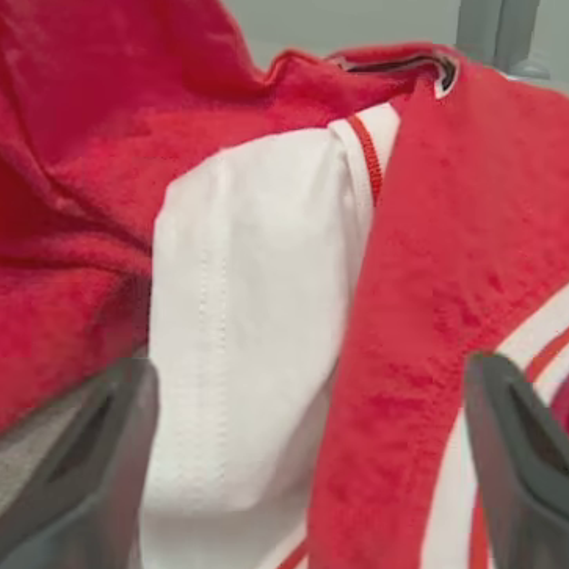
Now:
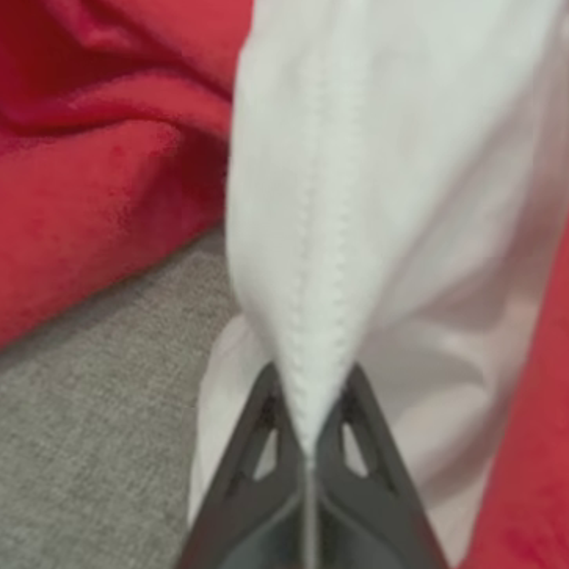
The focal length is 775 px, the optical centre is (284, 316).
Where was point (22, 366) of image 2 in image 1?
[18, 442]
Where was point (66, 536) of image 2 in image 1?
hidden
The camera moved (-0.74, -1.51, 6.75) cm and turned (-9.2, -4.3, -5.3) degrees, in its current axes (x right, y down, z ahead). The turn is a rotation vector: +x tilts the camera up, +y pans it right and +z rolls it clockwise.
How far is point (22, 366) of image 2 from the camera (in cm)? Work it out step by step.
In image 1: (18, 442)
Lens distortion: small
With the camera's turn undone = (18, 442) rotated by (9.2, 4.3, 5.3) degrees = (80, 294)
Disparity in y = 294 - 366 = -72 px
Pixels from centre = 294 - 316 = -22 px
Depth = (focal length * move down - pixels from centre * move ahead) / disparity = (775 * (-1.51) - (-22) * 6.75) / (-72) = (-1170.25 - (-148.5)) / (-72) = -1021.75 / (-72) = 14.2 cm
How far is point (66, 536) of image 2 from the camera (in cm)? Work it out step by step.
In image 1: hidden, so can't triangulate
Depth: about 12.3 cm
